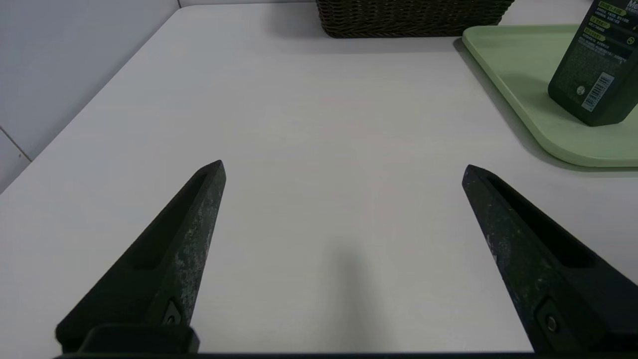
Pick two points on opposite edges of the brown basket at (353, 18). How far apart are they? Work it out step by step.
Actual size ≈ 23.5 cm
Edge pixels: (320, 18), (500, 18)
Size in pixels = 500 - 320 = 180 px
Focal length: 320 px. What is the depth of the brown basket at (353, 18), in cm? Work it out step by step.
Distance from the camera = focal length · actual size / size in pixels = 320 · 23.5 / 180 = 41.8 cm
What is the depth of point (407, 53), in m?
0.394
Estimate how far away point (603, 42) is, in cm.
25.6
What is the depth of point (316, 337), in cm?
16.4
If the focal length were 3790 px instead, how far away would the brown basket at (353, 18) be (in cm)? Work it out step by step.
Distance from the camera = focal length · actual size / size in pixels = 3790 · 23.5 / 180 = 494.8 cm
